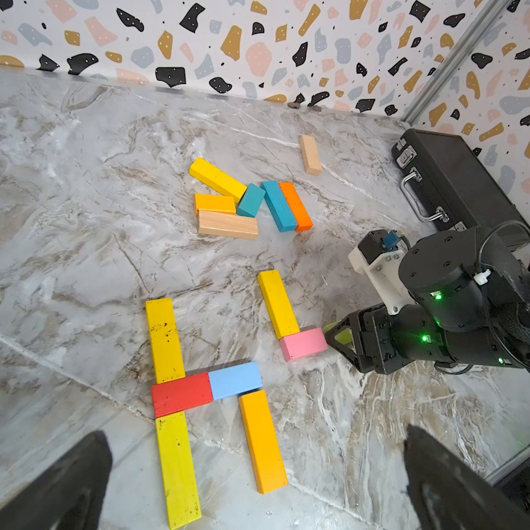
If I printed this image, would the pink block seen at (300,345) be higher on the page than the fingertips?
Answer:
yes
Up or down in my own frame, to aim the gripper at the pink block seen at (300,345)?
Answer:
down
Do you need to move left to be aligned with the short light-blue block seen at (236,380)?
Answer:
yes
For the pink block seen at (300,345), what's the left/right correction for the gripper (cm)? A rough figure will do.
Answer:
right: 6
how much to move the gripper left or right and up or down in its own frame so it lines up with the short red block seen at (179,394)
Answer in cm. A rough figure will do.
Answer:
left: 8 and down: 16
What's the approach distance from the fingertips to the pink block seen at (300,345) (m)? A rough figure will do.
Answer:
0.24
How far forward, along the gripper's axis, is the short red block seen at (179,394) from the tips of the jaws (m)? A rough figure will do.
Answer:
0.16
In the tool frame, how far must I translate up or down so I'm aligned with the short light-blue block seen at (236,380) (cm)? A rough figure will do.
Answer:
down: 16
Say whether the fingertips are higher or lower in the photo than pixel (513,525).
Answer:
higher
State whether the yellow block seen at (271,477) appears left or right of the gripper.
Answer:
right
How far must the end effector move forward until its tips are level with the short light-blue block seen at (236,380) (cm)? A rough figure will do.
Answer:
19
